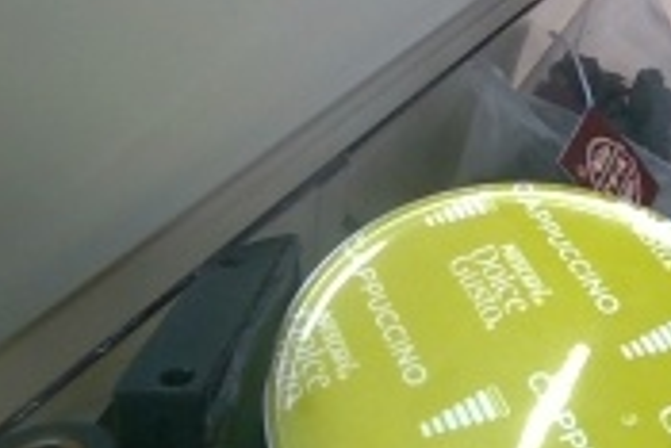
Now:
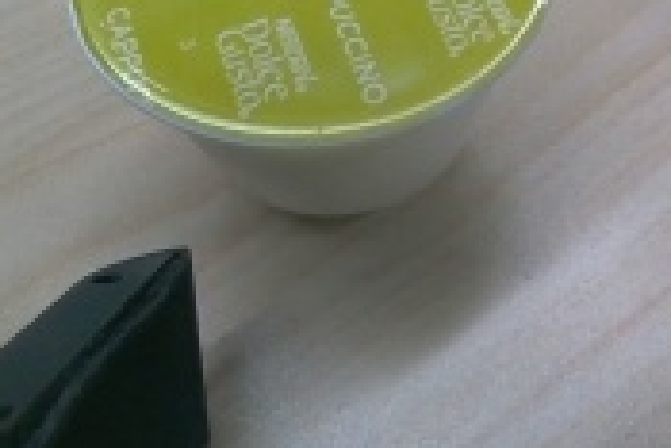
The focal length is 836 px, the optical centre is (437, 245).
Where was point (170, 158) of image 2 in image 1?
out of view
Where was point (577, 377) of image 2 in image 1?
out of view
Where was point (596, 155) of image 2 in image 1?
out of view
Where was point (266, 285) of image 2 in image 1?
out of view
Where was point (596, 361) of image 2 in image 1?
out of view
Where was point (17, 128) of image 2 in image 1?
out of view
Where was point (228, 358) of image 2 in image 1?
out of view
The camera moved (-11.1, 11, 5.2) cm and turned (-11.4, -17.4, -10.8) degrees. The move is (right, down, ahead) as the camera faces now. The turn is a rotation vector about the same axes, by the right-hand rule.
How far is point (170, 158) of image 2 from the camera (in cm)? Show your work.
Match in image 1: out of view, so can't triangulate
Depth ~ 12.6 cm
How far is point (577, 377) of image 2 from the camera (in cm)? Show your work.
Match in image 1: out of view, so can't triangulate
Depth ~ 11.0 cm
